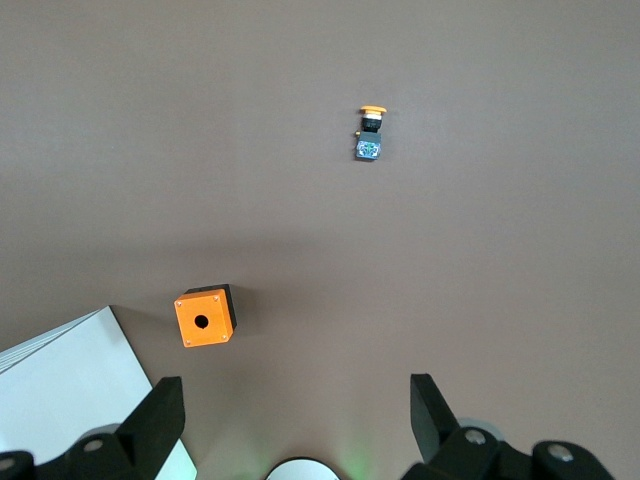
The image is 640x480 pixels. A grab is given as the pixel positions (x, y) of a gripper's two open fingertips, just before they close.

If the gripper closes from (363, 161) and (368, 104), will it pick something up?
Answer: Yes

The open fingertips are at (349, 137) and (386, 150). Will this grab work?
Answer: Yes

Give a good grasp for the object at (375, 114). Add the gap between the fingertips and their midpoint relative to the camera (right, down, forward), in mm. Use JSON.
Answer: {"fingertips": [[352, 131], [385, 135]], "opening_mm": 51, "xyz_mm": [71, -165, 592]}

